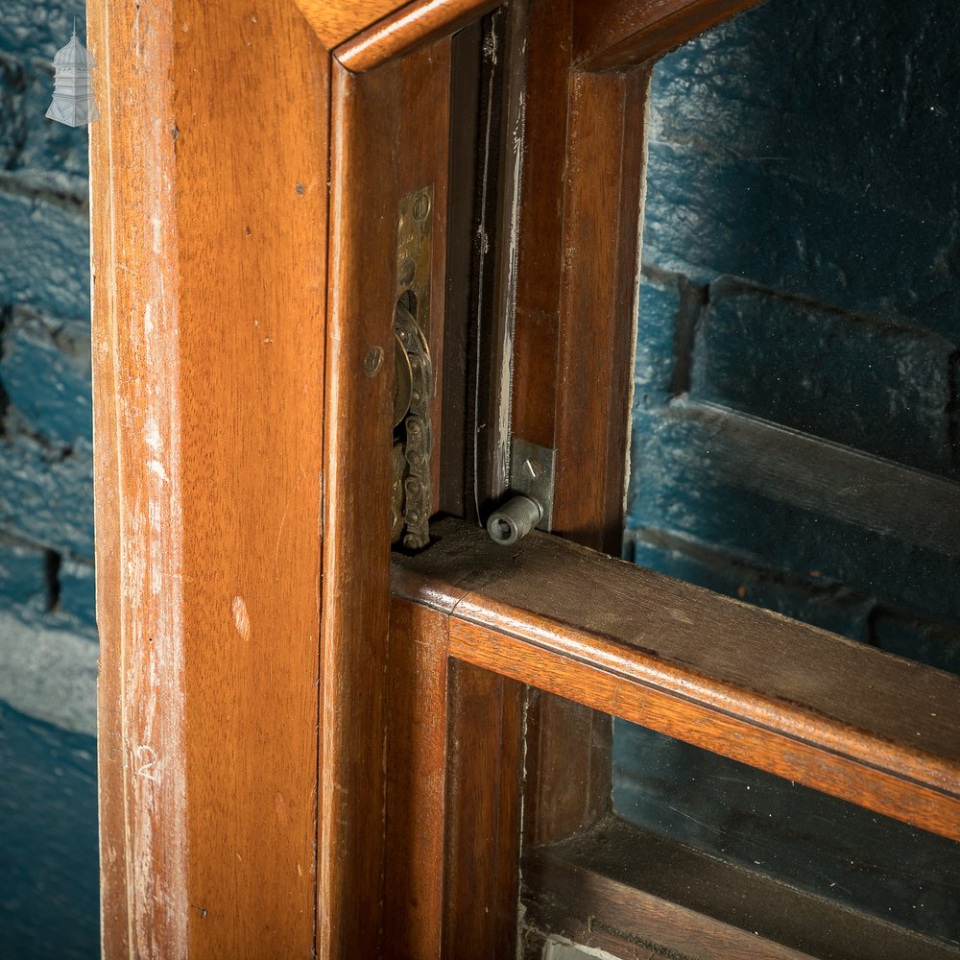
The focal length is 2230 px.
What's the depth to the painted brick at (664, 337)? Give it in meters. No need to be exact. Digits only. 1.15
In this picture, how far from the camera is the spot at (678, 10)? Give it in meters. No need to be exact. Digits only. 0.94
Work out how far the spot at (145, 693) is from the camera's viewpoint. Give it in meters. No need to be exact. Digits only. 0.98
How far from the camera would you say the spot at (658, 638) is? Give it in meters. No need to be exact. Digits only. 0.95
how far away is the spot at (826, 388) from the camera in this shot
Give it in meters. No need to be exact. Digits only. 1.09
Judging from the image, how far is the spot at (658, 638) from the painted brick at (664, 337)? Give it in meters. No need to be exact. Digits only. 0.25
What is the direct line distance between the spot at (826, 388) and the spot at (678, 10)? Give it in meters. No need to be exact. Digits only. 0.23
